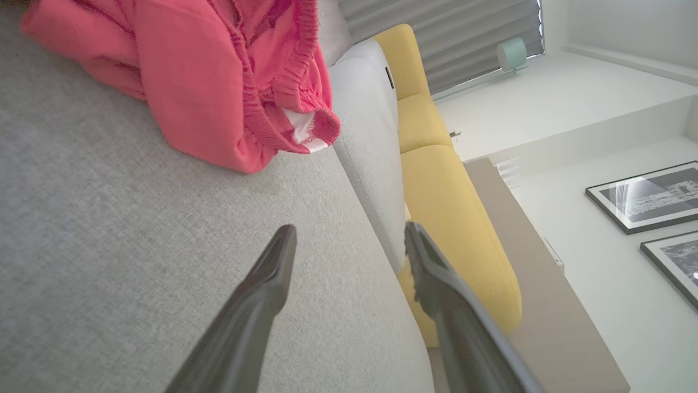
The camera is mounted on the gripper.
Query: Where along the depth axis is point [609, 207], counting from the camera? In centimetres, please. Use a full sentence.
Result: Point [609, 207] sits 149.3 centimetres from the camera.
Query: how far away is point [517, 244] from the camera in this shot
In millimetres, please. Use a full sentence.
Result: Point [517, 244] has a depth from the camera of 1258 millimetres.
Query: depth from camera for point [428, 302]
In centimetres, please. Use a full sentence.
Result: In camera coordinates, point [428, 302] has a depth of 8.0 centimetres.
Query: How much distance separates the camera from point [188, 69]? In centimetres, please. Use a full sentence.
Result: In camera coordinates, point [188, 69] has a depth of 12.2 centimetres.
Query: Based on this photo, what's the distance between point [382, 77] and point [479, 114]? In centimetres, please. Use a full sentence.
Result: As the crow flies, point [382, 77] to point [479, 114] is 138.8 centimetres.
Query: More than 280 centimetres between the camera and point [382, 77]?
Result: No
